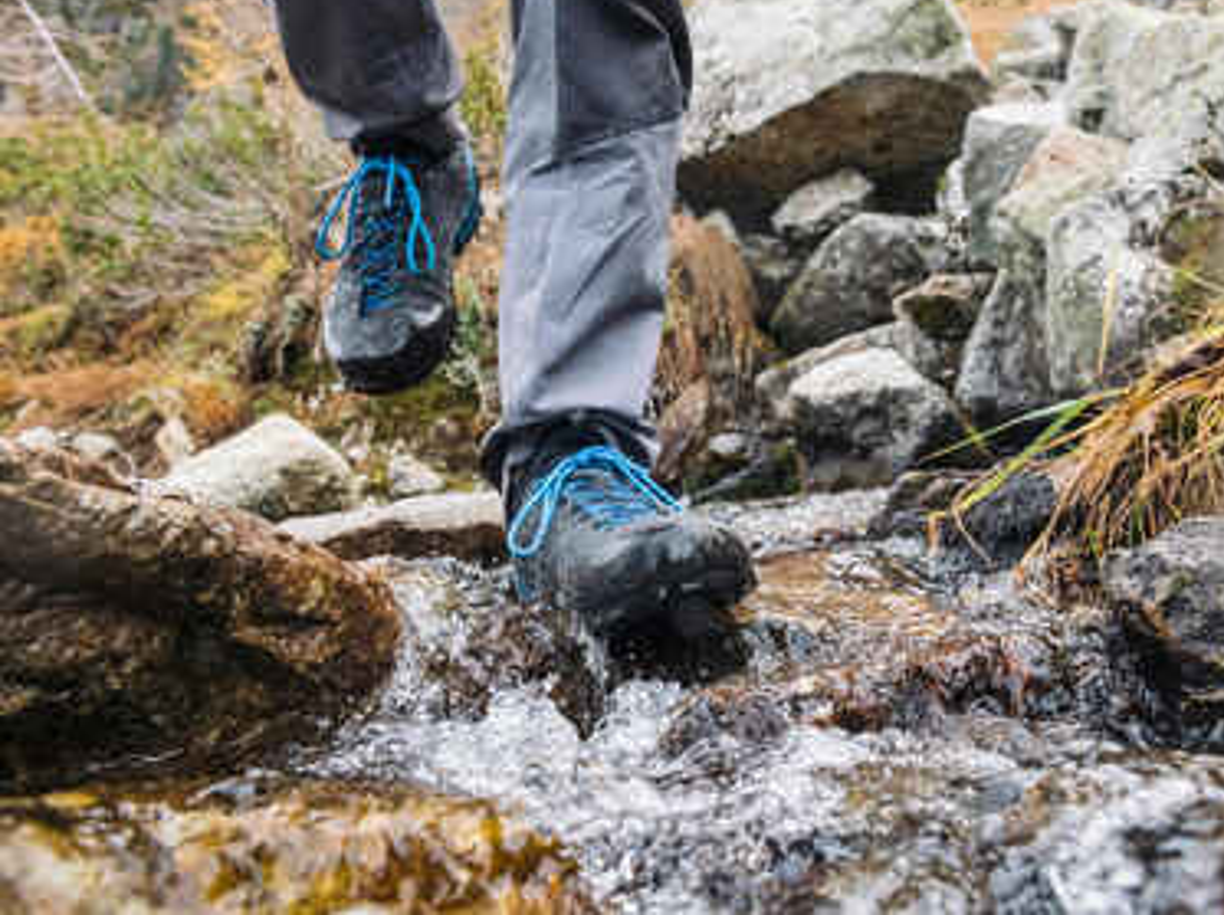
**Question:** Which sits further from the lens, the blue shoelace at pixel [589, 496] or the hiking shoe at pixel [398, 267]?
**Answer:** hiking shoe

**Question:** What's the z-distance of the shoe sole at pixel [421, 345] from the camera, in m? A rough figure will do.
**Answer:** 0.83

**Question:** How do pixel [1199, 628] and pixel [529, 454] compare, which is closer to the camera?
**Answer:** pixel [1199, 628]

